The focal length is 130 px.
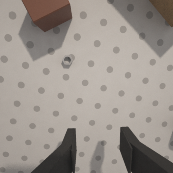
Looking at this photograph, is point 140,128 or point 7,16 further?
point 140,128

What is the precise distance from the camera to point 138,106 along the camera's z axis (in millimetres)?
157

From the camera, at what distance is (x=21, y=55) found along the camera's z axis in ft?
0.454

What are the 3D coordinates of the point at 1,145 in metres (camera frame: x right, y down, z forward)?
(-0.102, 0.070, 0.157)

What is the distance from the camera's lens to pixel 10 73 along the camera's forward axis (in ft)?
0.464

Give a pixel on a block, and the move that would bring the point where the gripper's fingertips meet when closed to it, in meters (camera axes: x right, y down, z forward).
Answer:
(48, 12), offset (-0.040, -0.104, -0.017)

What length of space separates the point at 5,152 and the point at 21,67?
0.105 m

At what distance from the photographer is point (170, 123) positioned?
0.164 metres

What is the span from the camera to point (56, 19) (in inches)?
4.55

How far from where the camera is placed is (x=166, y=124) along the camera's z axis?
0.164m

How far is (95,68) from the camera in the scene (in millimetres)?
145

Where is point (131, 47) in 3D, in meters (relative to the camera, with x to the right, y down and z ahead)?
(0.049, -0.043, 0.143)

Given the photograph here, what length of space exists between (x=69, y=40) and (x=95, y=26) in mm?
31

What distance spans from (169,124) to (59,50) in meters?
0.162

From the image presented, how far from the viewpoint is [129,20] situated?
13.8 cm

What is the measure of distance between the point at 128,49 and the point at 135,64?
0.018 meters

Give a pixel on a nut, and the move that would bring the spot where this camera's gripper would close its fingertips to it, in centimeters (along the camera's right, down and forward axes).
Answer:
(65,57), offset (-3.3, -7.8, 1.9)
